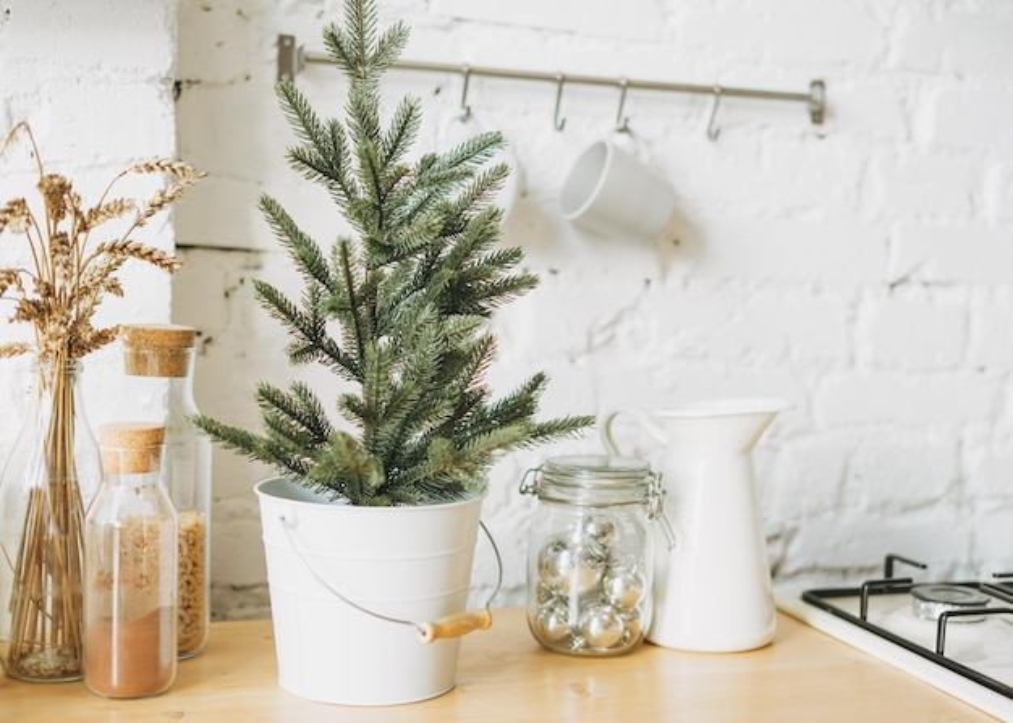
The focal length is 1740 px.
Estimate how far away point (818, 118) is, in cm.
169.8
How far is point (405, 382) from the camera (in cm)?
126.8
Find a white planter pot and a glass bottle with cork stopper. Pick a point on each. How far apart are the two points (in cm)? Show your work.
White planter pot: pixel (369, 579), depth: about 126.7 cm
Glass bottle with cork stopper: pixel (183, 460), depth: about 136.7 cm
Difference across the image: about 17.4 cm
Depth difference = 136.7 - 126.7 = 10.0 cm
Distance = sqrt(difference across the image^2 + depth difference^2) = sqrt(17.4^2 + 10.0^2) = 20.1 cm
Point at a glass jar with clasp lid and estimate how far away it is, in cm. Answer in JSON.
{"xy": [591, 553], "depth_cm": 141.9}
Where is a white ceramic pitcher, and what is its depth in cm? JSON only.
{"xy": [709, 526], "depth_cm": 143.9}
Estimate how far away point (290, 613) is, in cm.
129.5
